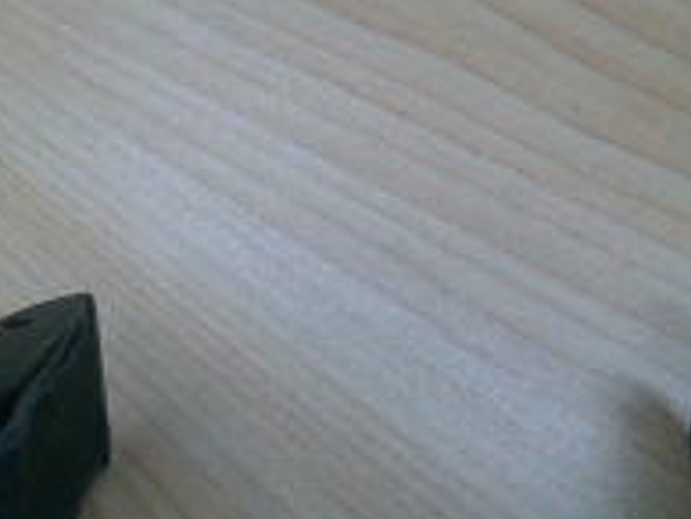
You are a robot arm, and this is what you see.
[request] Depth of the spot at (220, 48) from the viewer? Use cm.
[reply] Approximately 13.9 cm
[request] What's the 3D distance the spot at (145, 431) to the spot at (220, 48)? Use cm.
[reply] Approximately 7.0 cm
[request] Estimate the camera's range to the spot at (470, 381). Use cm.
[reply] Approximately 10.8 cm
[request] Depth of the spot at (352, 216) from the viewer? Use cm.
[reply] Approximately 12.2 cm
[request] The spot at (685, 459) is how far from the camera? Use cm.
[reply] Approximately 10.3 cm
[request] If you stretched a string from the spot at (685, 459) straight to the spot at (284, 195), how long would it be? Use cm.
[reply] Approximately 6.9 cm
